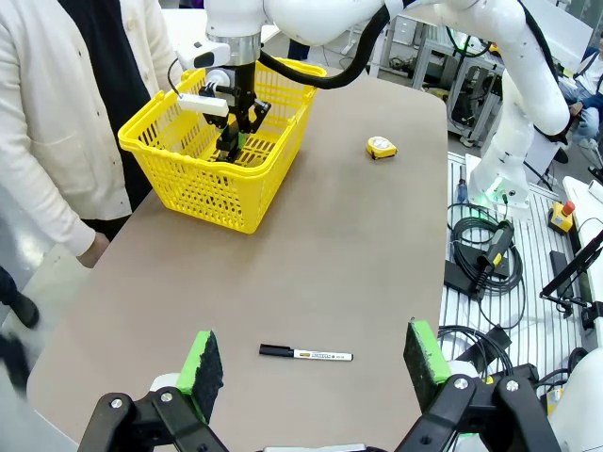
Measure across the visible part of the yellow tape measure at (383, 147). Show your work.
Real span ~ 6.9 cm
Endpoints: (366, 147), (395, 147)
Span in the image = 395 - 366 = 29 px
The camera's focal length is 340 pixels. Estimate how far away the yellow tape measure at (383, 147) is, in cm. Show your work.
Depth = focal length * real span / span in the image = 340 * 6.9 / 29 = 80.9 cm
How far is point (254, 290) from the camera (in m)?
0.540
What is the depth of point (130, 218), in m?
0.604
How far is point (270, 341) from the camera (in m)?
0.489
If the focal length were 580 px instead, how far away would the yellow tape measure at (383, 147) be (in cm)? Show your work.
Depth = focal length * real span / span in the image = 580 * 6.9 / 29 = 138.0 cm
